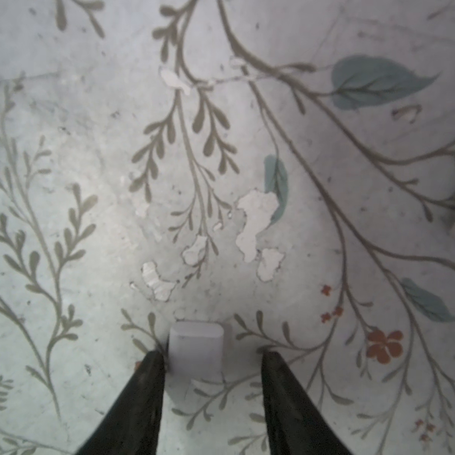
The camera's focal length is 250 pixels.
Input: will need to grip the white cover, how wide is it
[cm] Format: JSON
Output: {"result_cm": 2.1}
Input: I'd like the distance from the camera to the desk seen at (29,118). [cm] Format: JSON
Output: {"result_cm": 7.6}
Input: Checking: how far is the white cover from my camera right now (cm)? Format: JSON
Output: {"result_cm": 9.2}
